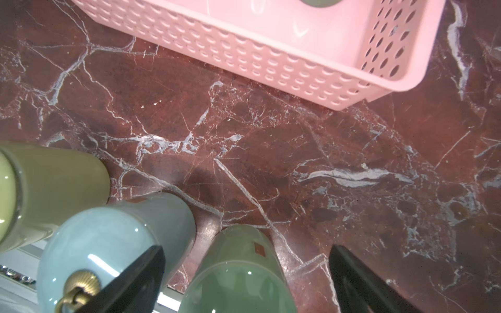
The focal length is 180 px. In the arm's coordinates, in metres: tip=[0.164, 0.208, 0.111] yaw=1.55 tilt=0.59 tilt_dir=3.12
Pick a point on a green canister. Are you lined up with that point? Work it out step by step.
Green canister: at (238, 282)
Going straight down, the gripper lands at: (246, 214)
Offset right in the picture: about -0.006 m
Offset up in the picture: about -0.022 m
Picture right, in the arm's axes = (cos(yaw), sin(yaw)) = (cos(1.55), sin(1.55)) = (0.021, 1.000)
Picture up, in the arm's axes = (-sin(yaw), cos(yaw)) = (-1.000, 0.021)
Move = offset right * picture right + offset up * picture up = -0.006 * (0.021, 1.000) + (-0.022) * (-1.000, 0.021) = (0.022, -0.006) m
New position = tip + move = (0.164, 0.208) + (0.022, -0.006) = (0.186, 0.202) m
Distance to move = sqrt(0.022^2 + (-0.006)^2) = 0.023 m
Lined up (within 0.02 m)? 0.023 >= 0.02, so no
